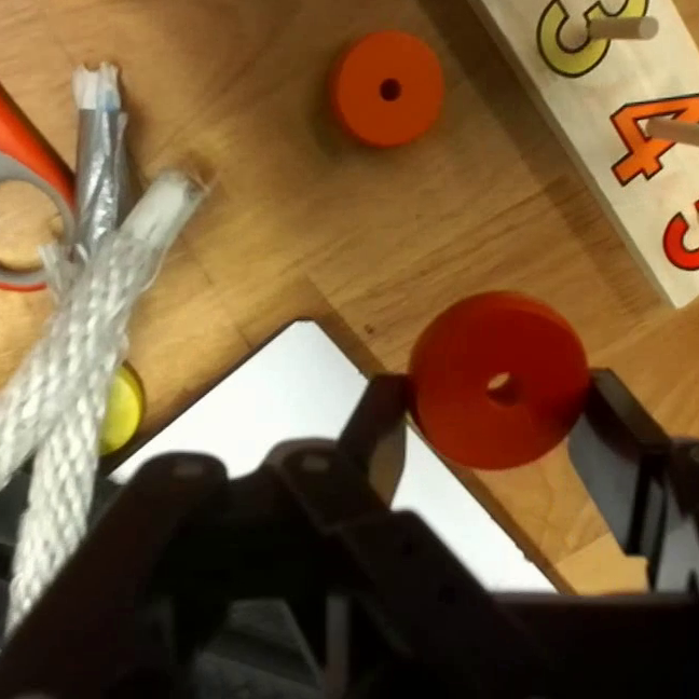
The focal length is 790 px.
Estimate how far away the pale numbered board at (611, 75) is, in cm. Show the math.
Actual size: about 5.7 cm
Edge pixels: (545, 119), (686, 27)
Size in the image = sqrt((686 - 545)^2 + (119 - 27)^2) = 168 px
Depth = focal length * actual size / size in the image = 790 * 5.7 / 168 = 26.8 cm
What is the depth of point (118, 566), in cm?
9.9
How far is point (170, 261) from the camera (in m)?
0.270
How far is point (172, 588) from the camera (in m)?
0.097
